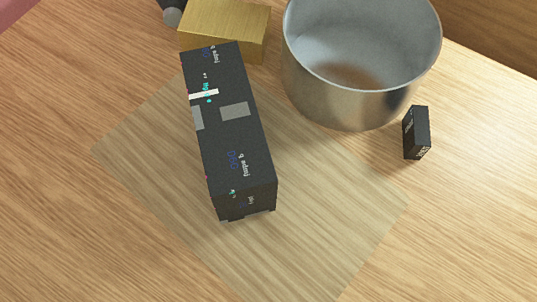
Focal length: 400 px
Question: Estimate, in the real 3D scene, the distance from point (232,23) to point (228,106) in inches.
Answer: 7.6

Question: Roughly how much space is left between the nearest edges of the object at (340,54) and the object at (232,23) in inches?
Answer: 1.1

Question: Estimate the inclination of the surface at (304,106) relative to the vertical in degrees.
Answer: 1

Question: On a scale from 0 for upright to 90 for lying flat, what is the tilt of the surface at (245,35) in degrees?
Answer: 90

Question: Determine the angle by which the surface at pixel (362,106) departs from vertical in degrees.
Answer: 1

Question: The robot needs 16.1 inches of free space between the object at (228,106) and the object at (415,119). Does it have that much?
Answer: No

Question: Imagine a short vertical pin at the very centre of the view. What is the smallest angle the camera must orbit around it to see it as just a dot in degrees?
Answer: 25

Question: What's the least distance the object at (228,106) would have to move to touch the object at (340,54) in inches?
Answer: 2.4

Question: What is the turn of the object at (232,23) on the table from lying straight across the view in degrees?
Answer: 11

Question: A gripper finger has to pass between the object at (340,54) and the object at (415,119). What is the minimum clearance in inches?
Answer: 0.3

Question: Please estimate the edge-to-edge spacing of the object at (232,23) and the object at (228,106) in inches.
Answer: 2.1

